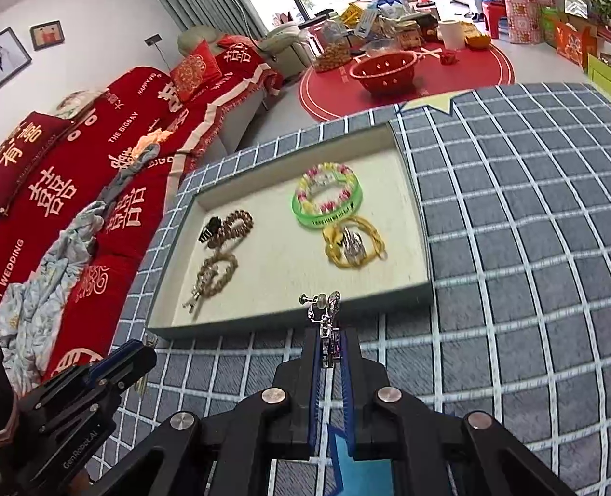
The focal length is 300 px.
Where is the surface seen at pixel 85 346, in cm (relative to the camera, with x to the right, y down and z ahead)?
(-66.1, 27.8, 66.6)

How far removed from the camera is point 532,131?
24.5cm

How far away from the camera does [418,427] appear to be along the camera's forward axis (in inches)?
2.25

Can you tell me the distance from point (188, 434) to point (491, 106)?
1.401 ft

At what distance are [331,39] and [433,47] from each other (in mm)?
436

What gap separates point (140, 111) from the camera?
1606 mm

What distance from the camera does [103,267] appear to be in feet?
2.708

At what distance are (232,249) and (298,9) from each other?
4673 mm

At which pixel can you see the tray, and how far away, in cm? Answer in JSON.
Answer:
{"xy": [288, 323], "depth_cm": 23.2}

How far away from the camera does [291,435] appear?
0.063 metres

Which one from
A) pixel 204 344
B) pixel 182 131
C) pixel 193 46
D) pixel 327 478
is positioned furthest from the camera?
pixel 193 46

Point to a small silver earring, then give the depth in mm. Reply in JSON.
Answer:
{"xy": [325, 308], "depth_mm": 139}

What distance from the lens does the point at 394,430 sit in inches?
2.45

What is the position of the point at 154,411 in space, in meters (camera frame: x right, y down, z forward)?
(-0.168, 0.173, 0.256)

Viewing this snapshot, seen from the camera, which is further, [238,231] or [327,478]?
[238,231]

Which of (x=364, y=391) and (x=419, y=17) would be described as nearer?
(x=364, y=391)

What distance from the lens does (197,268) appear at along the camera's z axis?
35.3 cm

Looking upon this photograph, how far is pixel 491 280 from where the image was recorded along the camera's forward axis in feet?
0.613

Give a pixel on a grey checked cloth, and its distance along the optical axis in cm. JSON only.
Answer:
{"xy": [553, 272], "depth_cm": 16.3}

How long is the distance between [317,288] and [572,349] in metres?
0.209
